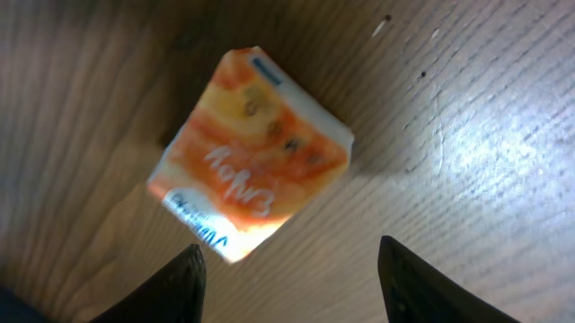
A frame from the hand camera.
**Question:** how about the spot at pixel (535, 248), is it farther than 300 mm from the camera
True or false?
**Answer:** false

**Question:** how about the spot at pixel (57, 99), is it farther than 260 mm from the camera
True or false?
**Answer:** false

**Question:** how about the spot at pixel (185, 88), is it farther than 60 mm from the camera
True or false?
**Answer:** true

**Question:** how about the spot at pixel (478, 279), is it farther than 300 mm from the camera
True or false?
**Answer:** false

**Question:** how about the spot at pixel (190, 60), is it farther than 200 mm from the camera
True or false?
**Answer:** false

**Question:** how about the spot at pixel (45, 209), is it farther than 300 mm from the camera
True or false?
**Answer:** false

